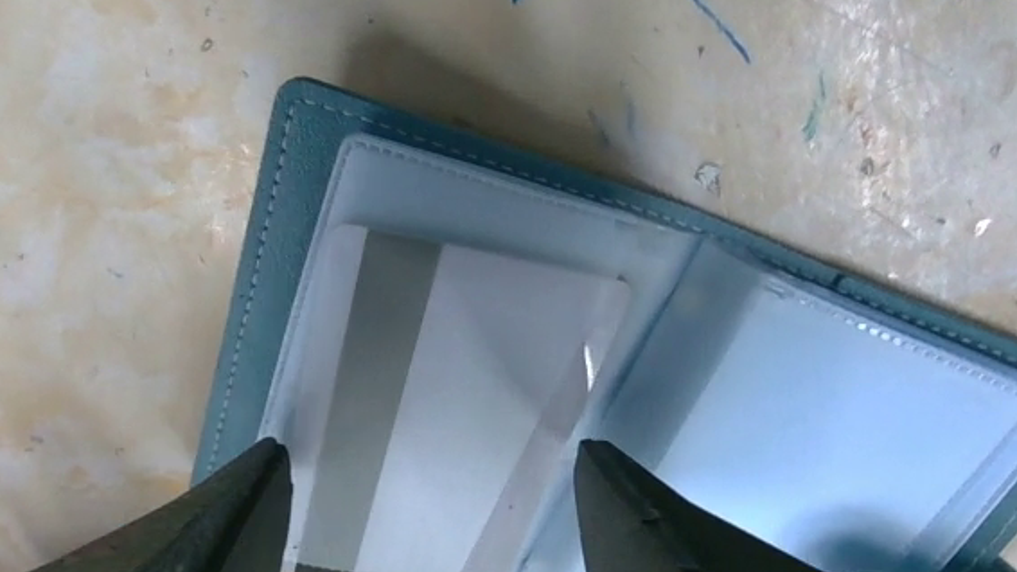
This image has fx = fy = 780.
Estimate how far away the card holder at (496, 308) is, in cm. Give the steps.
True span ~ 15.3 cm
Opposite edges: (235, 304), (992, 555)
Span in the image = sqrt((992 - 235)**2 + (555 - 304)**2) = 798 px
Distance = focal length * true span / span in the image = 780 * 15.3 / 798 = 15.0 cm
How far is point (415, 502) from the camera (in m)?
0.16
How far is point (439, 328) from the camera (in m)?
0.14
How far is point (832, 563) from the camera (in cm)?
15.2
